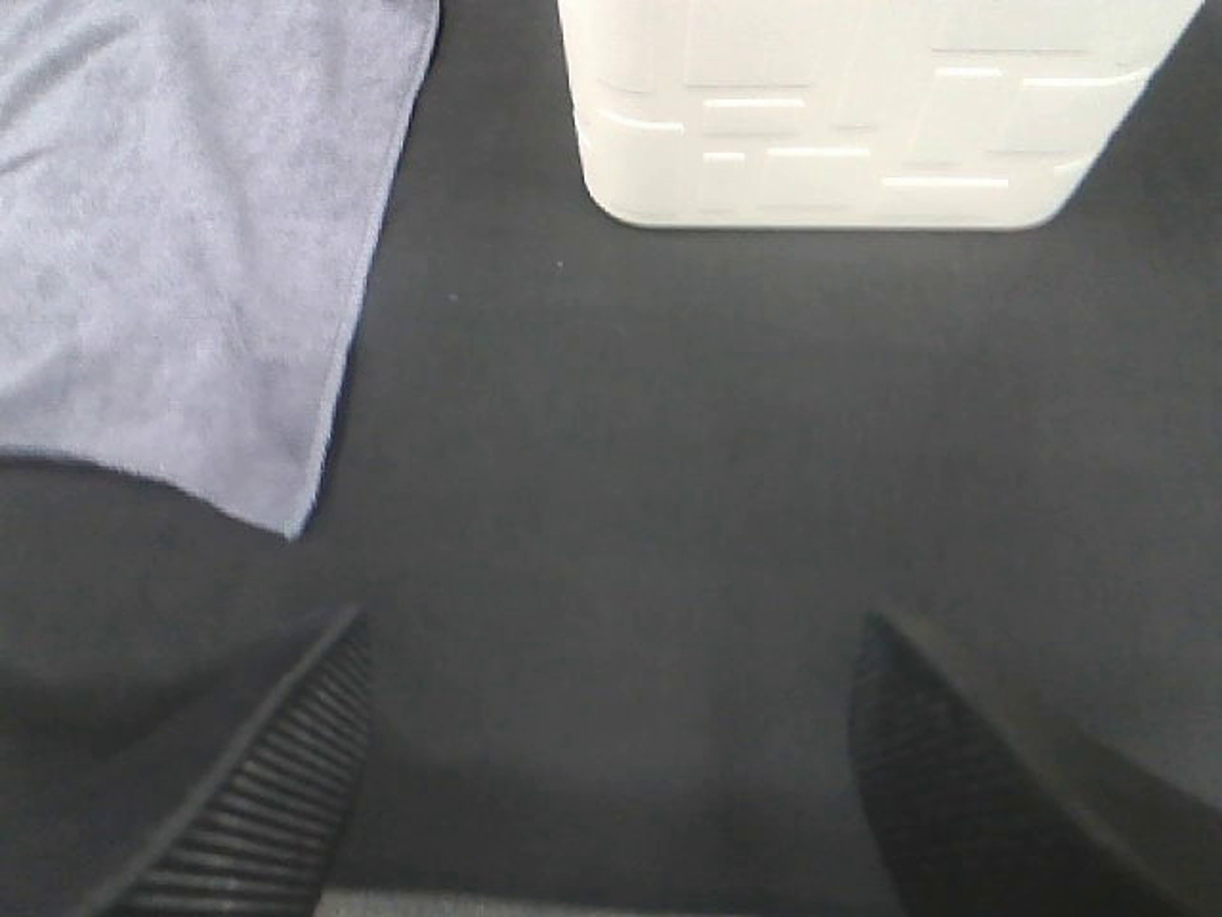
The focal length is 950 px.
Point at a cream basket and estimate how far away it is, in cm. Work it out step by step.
Pixel: (860, 113)
Edges: (573, 115), (1127, 115)
Apparent size = 1127 − 573 = 554 px
Physical size ≈ 21.1 cm
Depth = focal length × physical size / apparent size = 950 × 21.1 / 554 = 36.2 cm
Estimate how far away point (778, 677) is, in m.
0.33
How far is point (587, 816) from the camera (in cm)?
30.5
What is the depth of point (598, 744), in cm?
31.6
